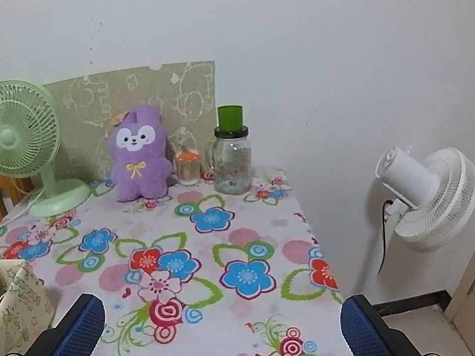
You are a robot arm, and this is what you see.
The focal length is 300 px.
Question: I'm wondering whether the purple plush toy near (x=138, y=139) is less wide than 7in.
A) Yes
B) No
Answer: A

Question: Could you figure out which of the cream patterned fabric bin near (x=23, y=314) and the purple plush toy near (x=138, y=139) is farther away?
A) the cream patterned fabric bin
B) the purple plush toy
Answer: B

